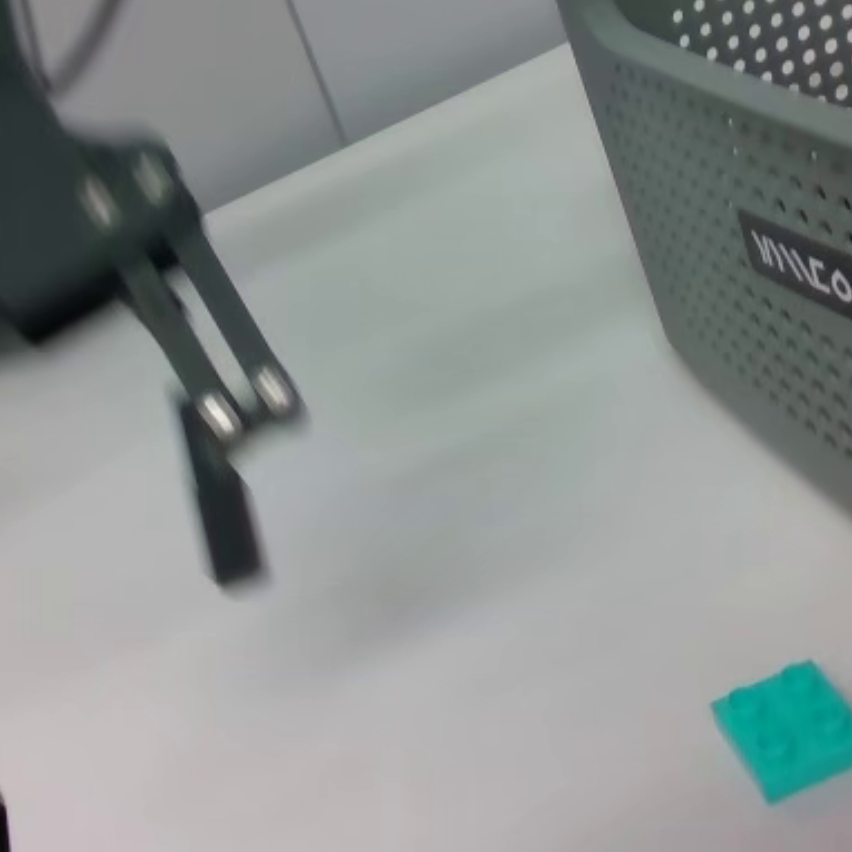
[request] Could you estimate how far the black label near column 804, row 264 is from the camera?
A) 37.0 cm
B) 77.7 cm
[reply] A
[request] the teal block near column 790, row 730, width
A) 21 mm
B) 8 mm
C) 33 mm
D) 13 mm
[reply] C
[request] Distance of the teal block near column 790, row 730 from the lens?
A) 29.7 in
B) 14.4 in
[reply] B
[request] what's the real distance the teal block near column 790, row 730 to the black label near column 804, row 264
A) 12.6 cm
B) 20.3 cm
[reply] A
